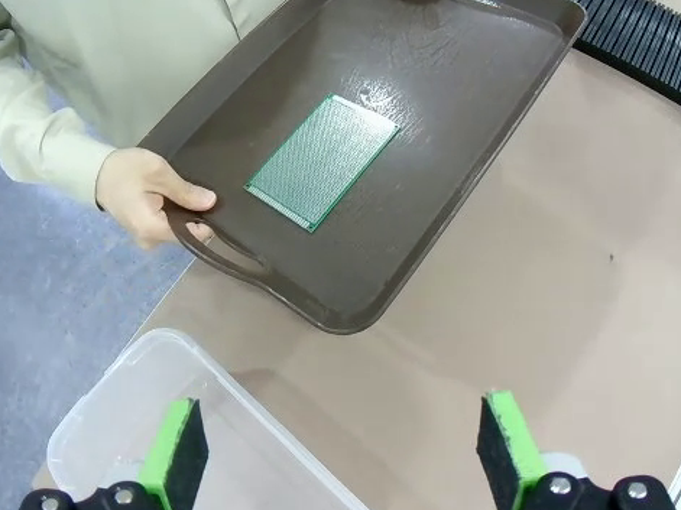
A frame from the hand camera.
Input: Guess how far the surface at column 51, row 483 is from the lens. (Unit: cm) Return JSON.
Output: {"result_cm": 50.6}
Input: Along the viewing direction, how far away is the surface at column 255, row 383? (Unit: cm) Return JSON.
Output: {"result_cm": 53.4}
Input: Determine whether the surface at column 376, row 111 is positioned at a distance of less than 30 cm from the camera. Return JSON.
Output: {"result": false}
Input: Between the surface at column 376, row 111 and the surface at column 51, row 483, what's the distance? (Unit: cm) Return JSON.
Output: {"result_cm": 55.2}
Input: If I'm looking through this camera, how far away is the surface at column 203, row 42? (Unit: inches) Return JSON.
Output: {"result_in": 20.9}
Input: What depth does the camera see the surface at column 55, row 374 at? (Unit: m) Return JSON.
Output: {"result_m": 1.457}
